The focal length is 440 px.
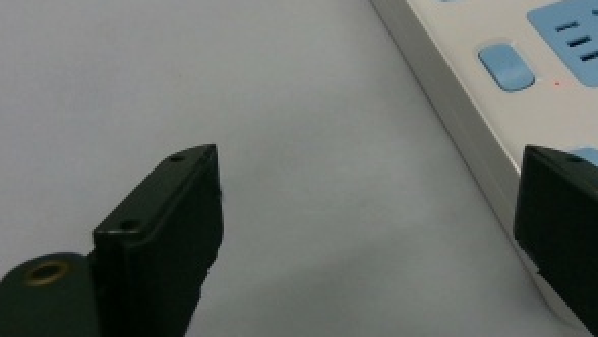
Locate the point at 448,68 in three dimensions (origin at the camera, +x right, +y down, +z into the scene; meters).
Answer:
(0.047, -0.031, 0.133)

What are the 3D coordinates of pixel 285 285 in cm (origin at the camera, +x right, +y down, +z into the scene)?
(-0.4, 3.6, 13.9)

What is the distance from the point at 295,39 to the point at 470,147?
87 millimetres

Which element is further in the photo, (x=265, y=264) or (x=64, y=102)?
(x=64, y=102)

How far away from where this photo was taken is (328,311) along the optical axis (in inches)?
5.25

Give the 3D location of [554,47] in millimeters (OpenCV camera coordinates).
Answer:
(79, -37, 129)

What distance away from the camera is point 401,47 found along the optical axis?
169 millimetres

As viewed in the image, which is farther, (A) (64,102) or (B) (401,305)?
(A) (64,102)

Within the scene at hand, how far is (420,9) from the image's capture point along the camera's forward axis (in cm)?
14.5

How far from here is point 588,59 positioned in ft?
0.410

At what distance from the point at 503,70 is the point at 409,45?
4.0 cm

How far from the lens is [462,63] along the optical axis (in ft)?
0.432

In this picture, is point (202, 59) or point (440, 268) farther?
point (202, 59)

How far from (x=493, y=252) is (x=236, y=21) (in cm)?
14.0

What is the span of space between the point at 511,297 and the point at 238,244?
0.279 feet

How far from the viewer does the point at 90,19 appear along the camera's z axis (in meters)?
0.208

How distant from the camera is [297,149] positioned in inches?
6.30

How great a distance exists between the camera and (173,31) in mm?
197

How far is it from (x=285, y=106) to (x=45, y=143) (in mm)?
94

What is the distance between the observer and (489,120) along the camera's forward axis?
0.399ft

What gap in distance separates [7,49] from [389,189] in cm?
18.2
